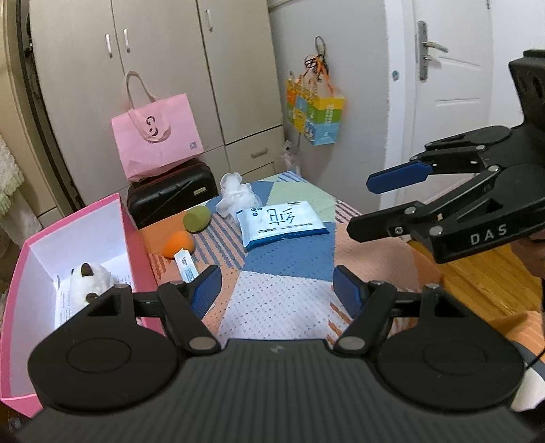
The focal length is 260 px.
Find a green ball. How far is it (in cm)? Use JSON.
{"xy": [197, 217], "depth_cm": 39.9}
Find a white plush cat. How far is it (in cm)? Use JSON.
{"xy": [91, 280], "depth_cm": 24.9}
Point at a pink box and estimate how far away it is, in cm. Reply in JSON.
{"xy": [101, 232], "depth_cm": 33.8}
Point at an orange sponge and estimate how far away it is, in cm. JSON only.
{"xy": [180, 240], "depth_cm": 35.0}
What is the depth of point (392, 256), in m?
0.32
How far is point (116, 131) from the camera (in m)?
0.77
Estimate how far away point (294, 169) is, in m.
1.26
